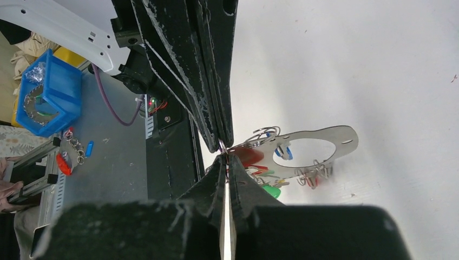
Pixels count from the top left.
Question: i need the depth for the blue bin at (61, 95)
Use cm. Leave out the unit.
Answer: 71.6

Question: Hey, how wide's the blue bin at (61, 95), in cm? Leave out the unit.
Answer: 20.3

